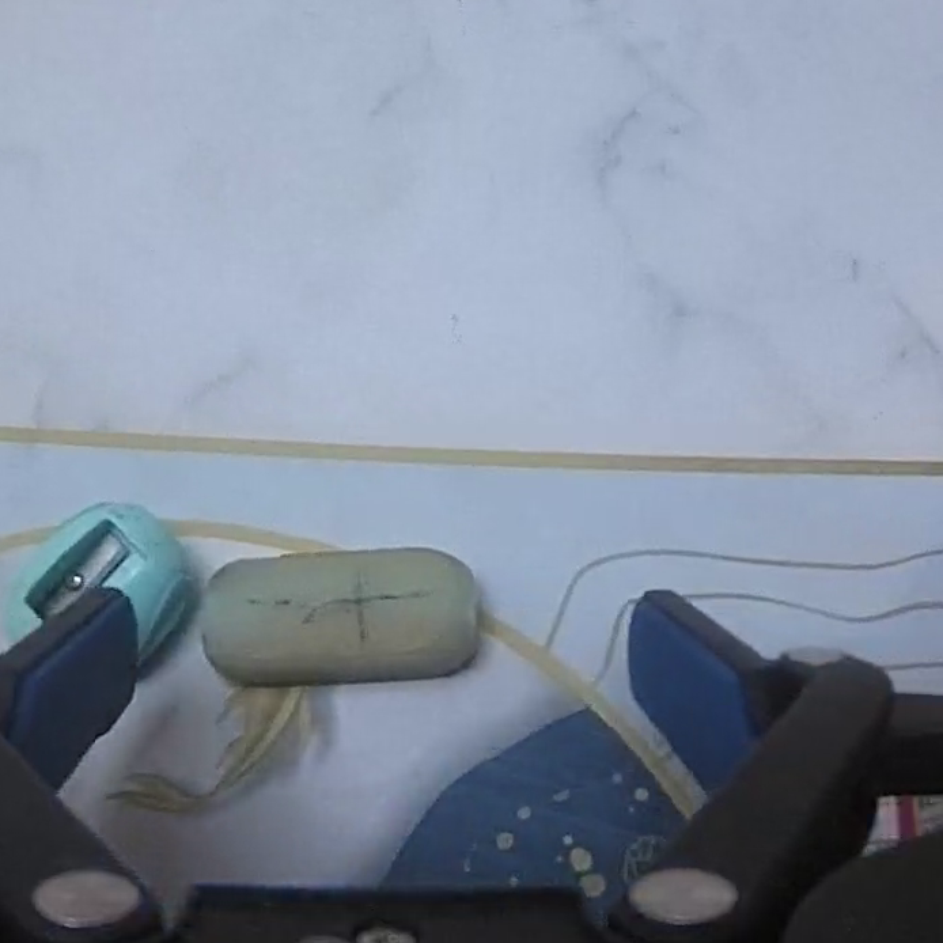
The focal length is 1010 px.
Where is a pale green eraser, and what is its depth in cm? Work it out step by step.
Pixel: (360, 612)
Opposite edges: (199, 623), (478, 610)
Size in pixels = √((478 - 199)² + (623 - 610)²) = 279 px
Actual size ≈ 5.3 cm
Distance = focal length × actual size / size in pixels = 1010 × 5.3 / 279 = 19.2 cm
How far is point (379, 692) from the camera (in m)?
0.190
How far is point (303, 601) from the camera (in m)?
0.185
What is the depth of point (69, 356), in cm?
23.9
